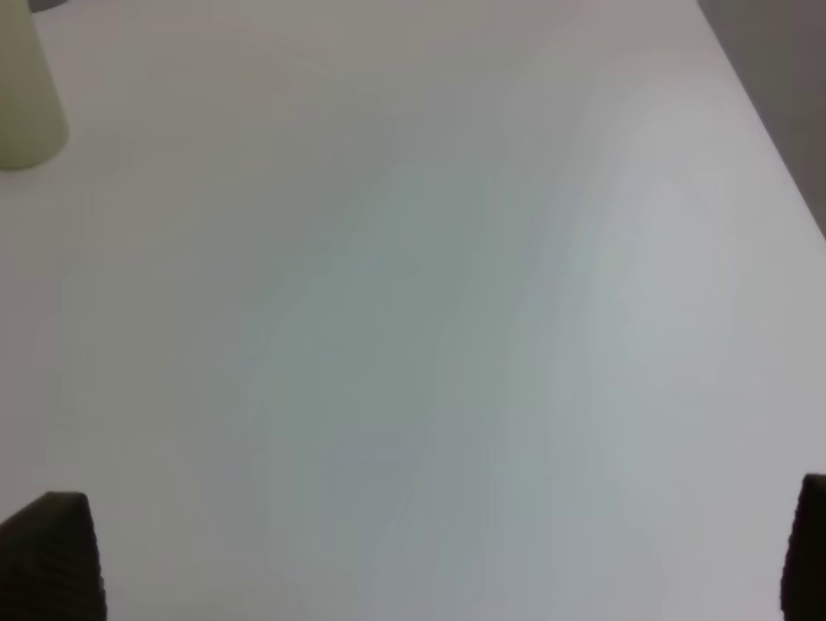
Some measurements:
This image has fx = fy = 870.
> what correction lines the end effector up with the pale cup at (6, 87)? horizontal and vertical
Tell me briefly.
I'd say 0.212 metres left and 0.020 metres up.
